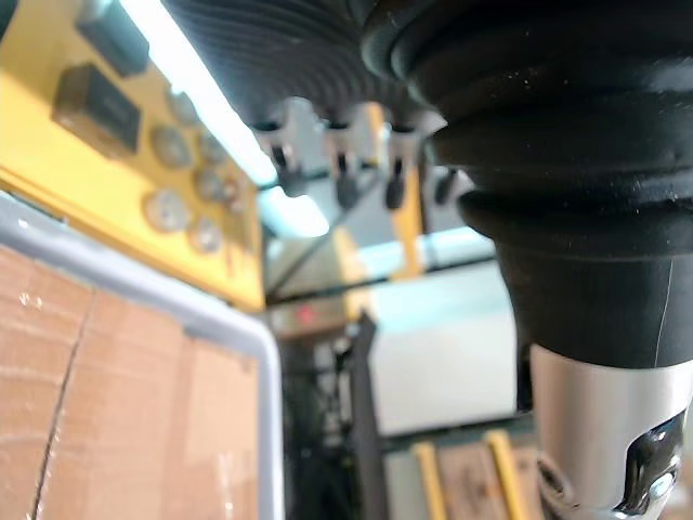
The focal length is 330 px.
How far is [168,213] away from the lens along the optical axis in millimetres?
597

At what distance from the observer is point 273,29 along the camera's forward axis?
0.072m

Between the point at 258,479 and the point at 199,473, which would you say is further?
the point at 258,479

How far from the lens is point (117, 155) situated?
0.530 metres

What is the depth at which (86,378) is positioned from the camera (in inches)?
6.10

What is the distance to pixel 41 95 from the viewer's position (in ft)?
1.483

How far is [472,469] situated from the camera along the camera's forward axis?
3.877 ft

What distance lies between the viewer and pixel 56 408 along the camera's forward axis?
0.138 metres

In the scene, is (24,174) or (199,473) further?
(24,174)

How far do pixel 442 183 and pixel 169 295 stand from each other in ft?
0.749

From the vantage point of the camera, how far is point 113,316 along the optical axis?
0.581 ft

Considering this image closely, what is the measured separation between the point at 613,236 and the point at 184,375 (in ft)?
0.876

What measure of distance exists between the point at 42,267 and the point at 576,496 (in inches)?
8.15

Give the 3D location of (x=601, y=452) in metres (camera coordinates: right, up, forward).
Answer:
(0.047, -0.035, 0.062)

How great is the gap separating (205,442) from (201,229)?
52.9 centimetres

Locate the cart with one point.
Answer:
[269, 433]

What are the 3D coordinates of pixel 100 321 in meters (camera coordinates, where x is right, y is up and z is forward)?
(-0.133, -0.026, 0.169)

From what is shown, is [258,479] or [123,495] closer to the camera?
[123,495]
